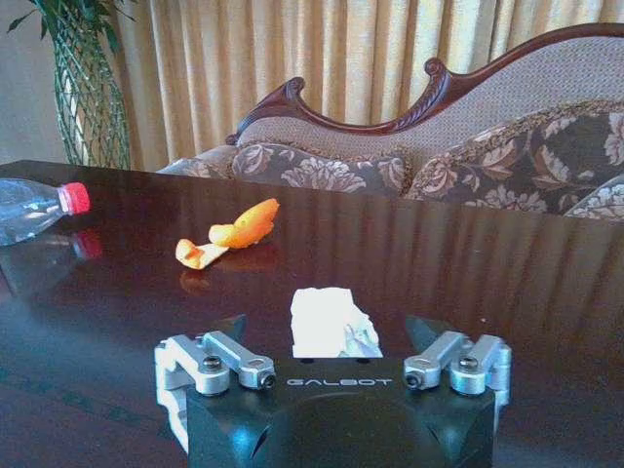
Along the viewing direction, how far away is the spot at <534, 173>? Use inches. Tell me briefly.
The estimated depth of the spot at <534, 173> from the camera is 47 inches.
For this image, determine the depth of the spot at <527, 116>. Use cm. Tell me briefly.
Along the camera's viewing axis, the spot at <527, 116> is 121 centimetres out.
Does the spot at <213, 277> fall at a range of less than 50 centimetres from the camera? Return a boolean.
true
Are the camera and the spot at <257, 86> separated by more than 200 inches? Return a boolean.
false
